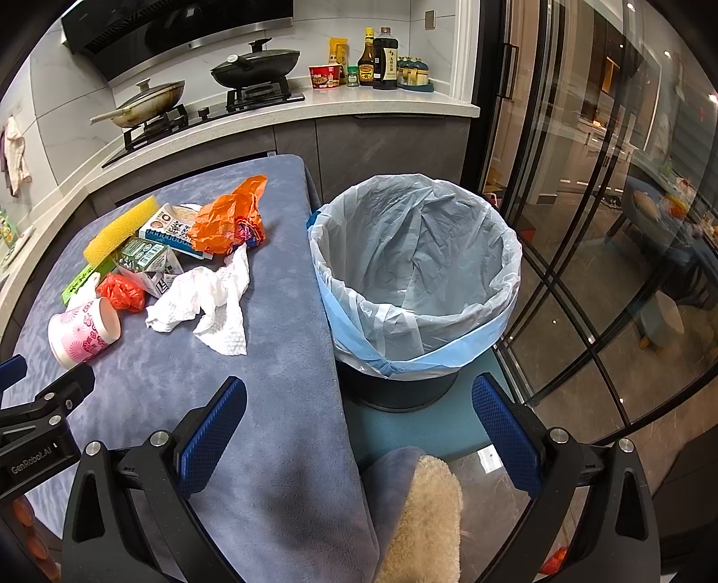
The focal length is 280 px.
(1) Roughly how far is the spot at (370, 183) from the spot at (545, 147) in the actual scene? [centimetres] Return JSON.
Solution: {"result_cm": 60.9}
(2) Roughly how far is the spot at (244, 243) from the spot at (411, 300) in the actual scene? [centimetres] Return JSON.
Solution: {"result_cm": 34.8}
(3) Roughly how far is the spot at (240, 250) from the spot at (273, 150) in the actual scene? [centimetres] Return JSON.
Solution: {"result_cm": 58.3}
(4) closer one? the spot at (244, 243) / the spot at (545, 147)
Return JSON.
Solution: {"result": "spot at (244, 243)"}
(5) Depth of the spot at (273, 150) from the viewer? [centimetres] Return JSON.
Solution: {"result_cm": 68.8}
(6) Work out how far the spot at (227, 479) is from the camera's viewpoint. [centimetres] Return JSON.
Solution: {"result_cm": 15.1}
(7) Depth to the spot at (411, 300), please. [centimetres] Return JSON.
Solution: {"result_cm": 53.4}
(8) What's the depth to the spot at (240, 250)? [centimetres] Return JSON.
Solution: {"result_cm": 26.6}
